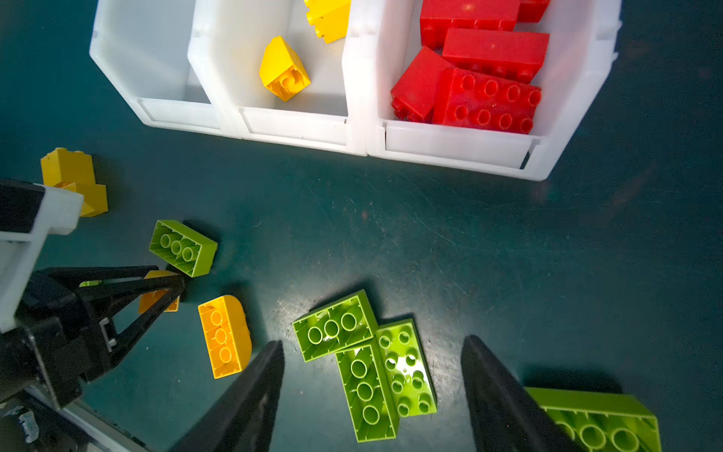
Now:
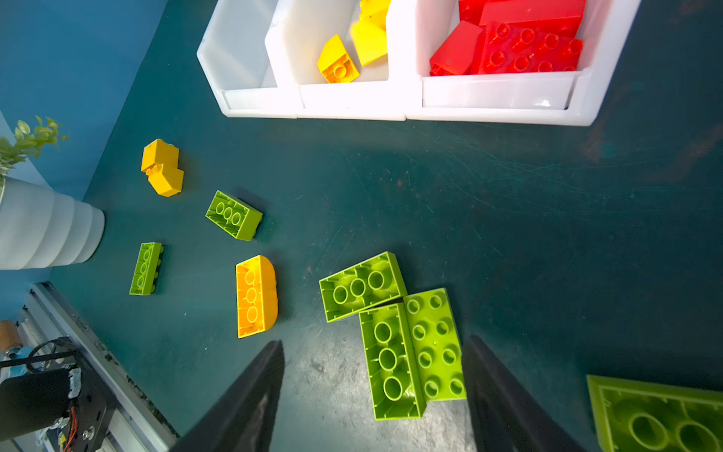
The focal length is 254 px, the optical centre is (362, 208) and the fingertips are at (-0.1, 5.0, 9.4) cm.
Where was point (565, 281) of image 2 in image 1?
[511, 311]
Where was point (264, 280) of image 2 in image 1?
[232, 319]
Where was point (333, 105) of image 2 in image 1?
[285, 133]
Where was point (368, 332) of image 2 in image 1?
[345, 370]
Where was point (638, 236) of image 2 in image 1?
[569, 273]
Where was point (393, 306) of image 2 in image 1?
[366, 346]
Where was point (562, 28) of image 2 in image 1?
[523, 73]
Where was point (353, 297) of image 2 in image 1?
[327, 337]
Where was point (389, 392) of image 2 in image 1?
[368, 418]
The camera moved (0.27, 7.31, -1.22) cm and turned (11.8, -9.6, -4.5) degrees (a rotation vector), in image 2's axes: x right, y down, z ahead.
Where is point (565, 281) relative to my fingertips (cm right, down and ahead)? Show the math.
Match in image 1: (511, 311)
Lens distortion: small
Corrected for the turn = (511, 311) rotated by (-11.8, 9.6, 4.5) degrees = (588, 416)
Disparity in y = 416 − 281 = 135 px
Pixels from centre = 416 − 208 = 208 px
Depth = (focal length × move down − pixels from centre × move ahead) / disparity = (254 × 7.31 − 208 × (-1.22)) / 135 = (1856.74 − (-253.76)) / 135 = 2110.5 / 135 = 15.6 cm
Right of the camera ≈ 12.4 cm
Down from the camera ≈ 4.2 cm
Offset = (right, down, depth) − fingertips = (12.4, 4.2, 15.6) − (-0.1, 5.0, 9.4) = (12.5, -0.8, 6.2) cm
Between the fingers? no
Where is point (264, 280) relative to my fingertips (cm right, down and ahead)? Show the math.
Match in image 1: (232, 319)
Lens distortion: small
Corrected for the turn = (232, 319) rotated by (-11.8, 9.6, 4.5) degrees = (260, 367)
Disparity in y = 367 − 280 = 87 px
Pixels from centre = 367 − 208 = 159 px
Depth = (focal length × move down − pixels from centre × move ahead) / disparity = (254 × 7.31 − 159 × (-1.22)) / 87 = (1856.74 − (-193.98)) / 87 = 2050.72 / 87 = 23.6 cm
Right of the camera ≈ -9.2 cm
Down from the camera ≈ 6.3 cm
Offset = (right, down, depth) − fingertips = (-9.2, 6.3, 23.6) − (-0.1, 5.0, 9.4) = (-9.1, 1.3, 14.2) cm
Between the fingers? no
